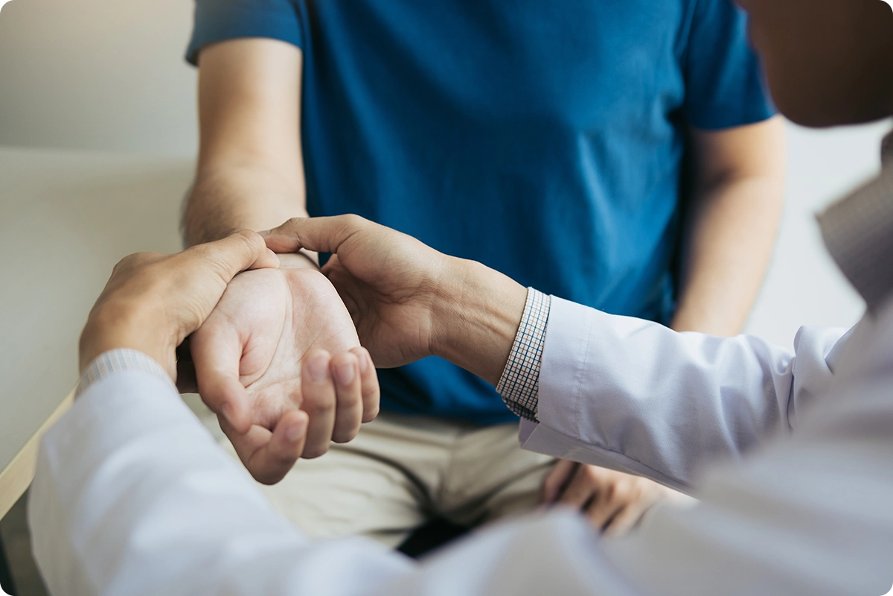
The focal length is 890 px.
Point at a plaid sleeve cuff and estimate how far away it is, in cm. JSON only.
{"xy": [527, 357], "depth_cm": 64.6}
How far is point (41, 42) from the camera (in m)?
0.871
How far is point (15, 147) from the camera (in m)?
0.864
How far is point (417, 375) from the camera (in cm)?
75.5
